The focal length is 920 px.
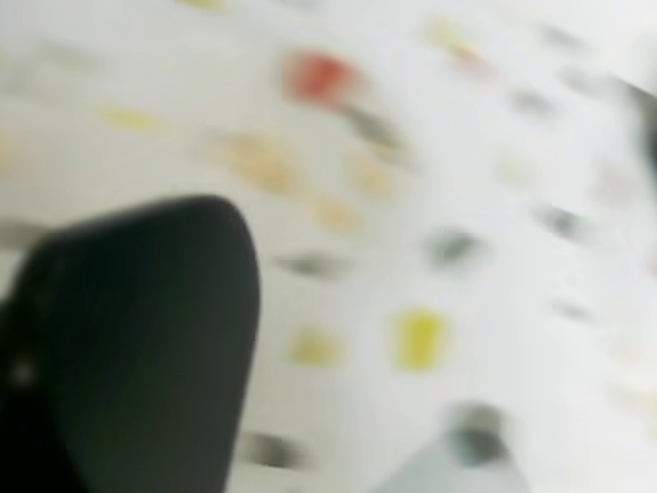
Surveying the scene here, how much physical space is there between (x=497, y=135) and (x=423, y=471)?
76 millimetres

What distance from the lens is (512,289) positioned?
19.7cm

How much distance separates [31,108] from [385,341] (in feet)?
0.26

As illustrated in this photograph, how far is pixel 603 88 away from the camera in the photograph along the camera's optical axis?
21.2cm

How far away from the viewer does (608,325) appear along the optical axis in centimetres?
19.5

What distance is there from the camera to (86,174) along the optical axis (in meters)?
0.20

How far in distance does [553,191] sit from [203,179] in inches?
2.85

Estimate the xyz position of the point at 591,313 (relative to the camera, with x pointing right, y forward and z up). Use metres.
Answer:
(0.057, 0.196, -0.014)

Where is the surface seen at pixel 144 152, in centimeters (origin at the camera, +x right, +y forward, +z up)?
(-3.3, 20.2, 1.8)

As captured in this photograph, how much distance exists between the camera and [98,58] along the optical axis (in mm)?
207

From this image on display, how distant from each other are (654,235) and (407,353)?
6.3cm

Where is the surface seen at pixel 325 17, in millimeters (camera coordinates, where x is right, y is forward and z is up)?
(1, 214, 50)

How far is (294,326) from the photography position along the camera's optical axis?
193 mm

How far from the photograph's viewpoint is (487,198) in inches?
7.99

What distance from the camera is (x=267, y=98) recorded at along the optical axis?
0.680 ft

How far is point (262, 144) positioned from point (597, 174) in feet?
0.24

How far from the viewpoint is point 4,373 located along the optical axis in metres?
0.07
